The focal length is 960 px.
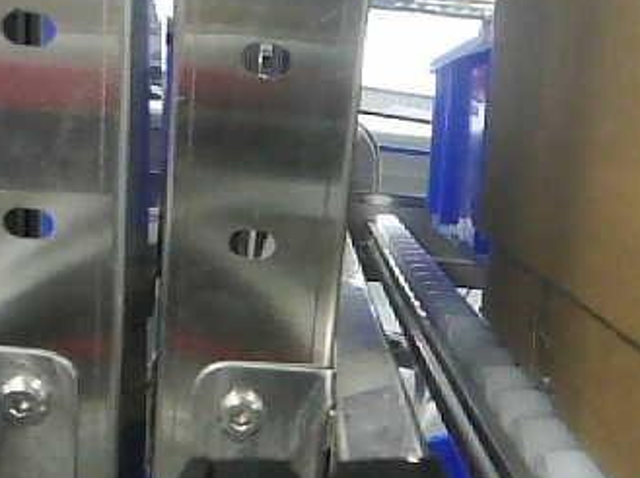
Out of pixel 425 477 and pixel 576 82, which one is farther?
pixel 576 82

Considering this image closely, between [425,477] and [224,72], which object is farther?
[224,72]

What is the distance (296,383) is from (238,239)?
0.042 m

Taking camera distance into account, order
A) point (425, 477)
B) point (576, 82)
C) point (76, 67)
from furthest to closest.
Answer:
point (576, 82) > point (76, 67) > point (425, 477)

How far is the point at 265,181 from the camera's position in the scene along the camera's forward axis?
0.248 meters

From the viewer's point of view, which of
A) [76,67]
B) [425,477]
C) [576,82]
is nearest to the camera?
[425,477]

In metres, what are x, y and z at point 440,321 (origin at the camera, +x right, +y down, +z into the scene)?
(0.070, 0.048, 0.560)

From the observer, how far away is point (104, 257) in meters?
0.240

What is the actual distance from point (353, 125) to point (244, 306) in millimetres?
56

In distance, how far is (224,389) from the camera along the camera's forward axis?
25.7 centimetres

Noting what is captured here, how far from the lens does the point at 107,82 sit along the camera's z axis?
0.229m

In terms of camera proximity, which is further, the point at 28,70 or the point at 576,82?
the point at 576,82

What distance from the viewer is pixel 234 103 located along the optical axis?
0.243 meters

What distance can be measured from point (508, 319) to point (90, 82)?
1.130 ft

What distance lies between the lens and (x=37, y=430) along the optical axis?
25.2cm

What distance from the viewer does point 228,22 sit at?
9.32 inches

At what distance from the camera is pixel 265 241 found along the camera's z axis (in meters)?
0.252

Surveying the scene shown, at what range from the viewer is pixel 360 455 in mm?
177

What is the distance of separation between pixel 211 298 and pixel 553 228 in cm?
19.4

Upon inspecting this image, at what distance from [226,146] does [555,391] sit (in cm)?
21.5

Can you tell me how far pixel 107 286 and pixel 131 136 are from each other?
3.9 cm

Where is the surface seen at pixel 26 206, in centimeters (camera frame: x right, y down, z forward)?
(-7.3, -0.8, 23.6)

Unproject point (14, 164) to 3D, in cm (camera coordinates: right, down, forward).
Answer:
(-7.4, -1.8, 23.2)
